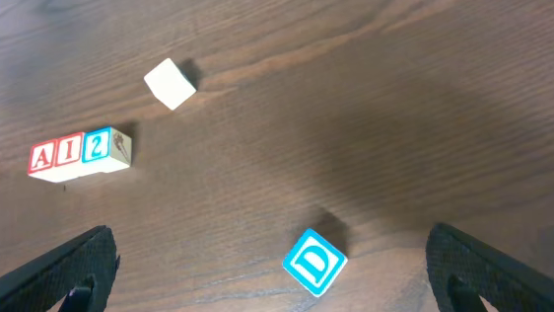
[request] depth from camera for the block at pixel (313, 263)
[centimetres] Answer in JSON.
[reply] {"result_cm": 19.9}
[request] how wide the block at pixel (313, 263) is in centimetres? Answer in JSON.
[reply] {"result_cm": 3.0}
